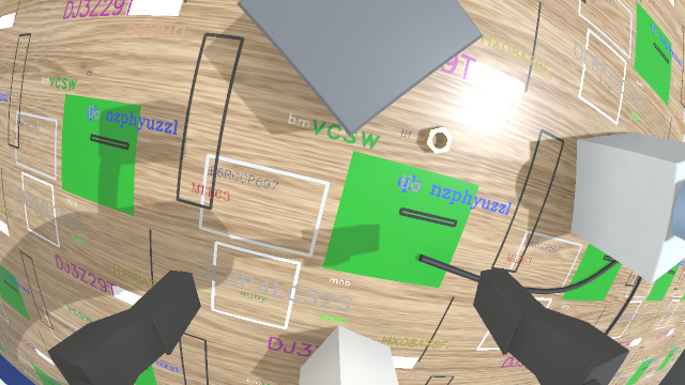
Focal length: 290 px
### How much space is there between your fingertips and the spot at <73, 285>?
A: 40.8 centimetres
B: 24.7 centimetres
B

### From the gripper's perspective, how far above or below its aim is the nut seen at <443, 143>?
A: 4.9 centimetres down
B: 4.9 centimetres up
B

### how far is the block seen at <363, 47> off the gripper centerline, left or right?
0.9 centimetres right

